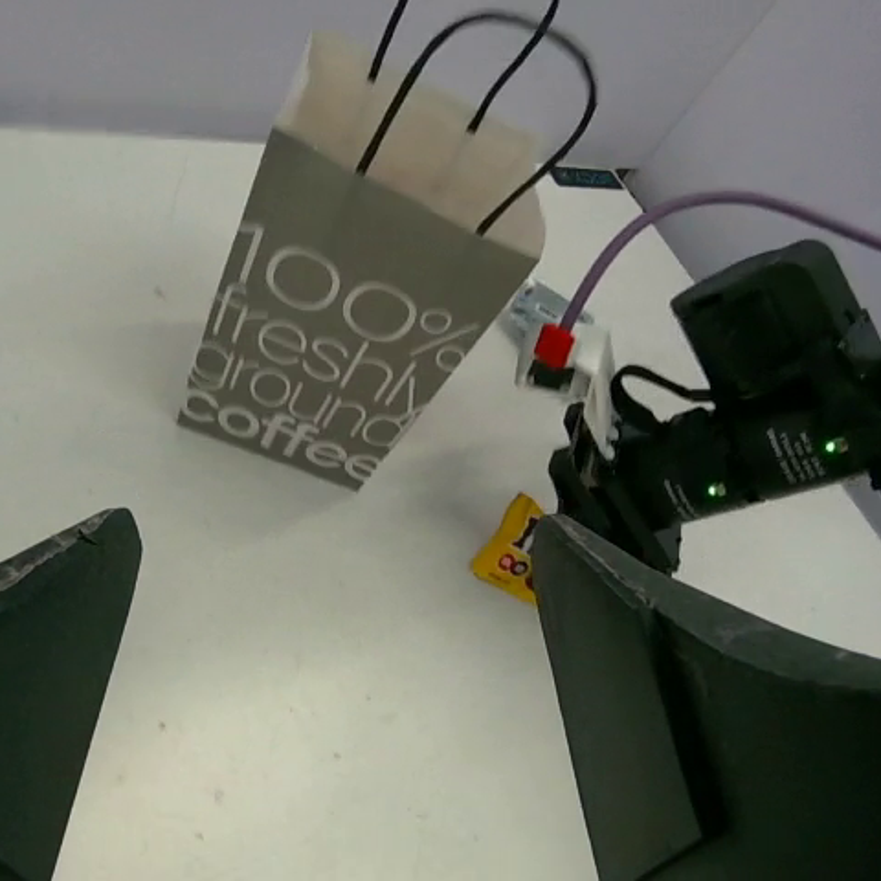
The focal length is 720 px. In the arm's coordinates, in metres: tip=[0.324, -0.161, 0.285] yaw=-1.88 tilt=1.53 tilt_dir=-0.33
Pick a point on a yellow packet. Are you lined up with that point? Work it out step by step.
Yellow packet: at (503, 560)
Going straight down, the gripper lands at: (147, 786)
Error right in the image ≈ 0.198 m
Error up in the image ≈ 0.145 m
Image right, in the arm's axes = (cos(yaw), sin(yaw)) = (cos(-1.88), sin(-1.88)) = (-0.304, -0.953)
Image up, in the arm's axes = (-sin(yaw), cos(yaw)) = (0.953, -0.304)
Move = error right · image right + error up · image up = 0.198 · (-0.304, -0.953) + 0.145 · (0.953, -0.304) = (0.078, -0.233) m
New position = tip + move = (0.324, -0.161) + (0.078, -0.233) = (0.402, -0.394) m
Distance to move = √(0.078² + (-0.233)²) = 0.246 m
Lined up (within 0.02 m)? 0.246 ≥ 0.02, so no
